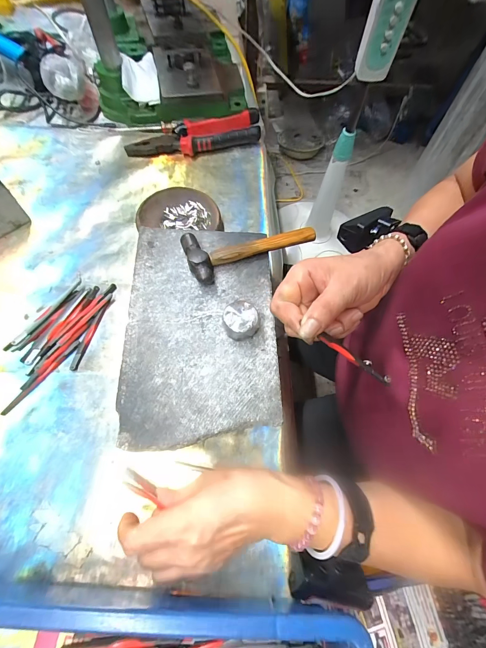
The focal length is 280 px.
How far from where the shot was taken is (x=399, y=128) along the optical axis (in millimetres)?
1402

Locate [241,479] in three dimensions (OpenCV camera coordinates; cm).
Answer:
(0.0, 12.8, 22.0)

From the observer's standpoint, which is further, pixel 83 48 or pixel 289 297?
pixel 83 48

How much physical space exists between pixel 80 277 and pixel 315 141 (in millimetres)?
1290

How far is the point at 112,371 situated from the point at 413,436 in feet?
1.033

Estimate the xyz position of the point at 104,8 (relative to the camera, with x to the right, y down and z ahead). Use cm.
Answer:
(-19.7, -44.9, 46.6)

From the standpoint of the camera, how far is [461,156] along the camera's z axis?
0.878 metres

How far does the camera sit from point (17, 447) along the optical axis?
0.291 meters

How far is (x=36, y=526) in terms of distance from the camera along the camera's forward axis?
259 mm

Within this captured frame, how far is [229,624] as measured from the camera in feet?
0.566

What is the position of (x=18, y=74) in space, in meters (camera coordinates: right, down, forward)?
(-0.378, -0.419, 0.548)

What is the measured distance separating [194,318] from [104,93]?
0.491 metres

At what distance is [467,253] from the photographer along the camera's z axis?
0.208 metres

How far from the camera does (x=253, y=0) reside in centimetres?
89.6

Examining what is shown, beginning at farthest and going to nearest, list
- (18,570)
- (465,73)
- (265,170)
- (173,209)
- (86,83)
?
(465,73), (86,83), (265,170), (173,209), (18,570)

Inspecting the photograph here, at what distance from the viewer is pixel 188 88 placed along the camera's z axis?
20.39 inches

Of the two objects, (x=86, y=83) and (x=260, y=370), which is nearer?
(x=260, y=370)

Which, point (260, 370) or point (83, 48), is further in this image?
point (83, 48)

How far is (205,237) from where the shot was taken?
1.144 feet

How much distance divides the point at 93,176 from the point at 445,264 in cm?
49.5

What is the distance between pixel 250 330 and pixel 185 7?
2.408ft

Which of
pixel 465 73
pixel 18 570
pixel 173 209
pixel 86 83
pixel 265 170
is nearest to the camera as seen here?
pixel 18 570

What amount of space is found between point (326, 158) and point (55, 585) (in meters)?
1.574
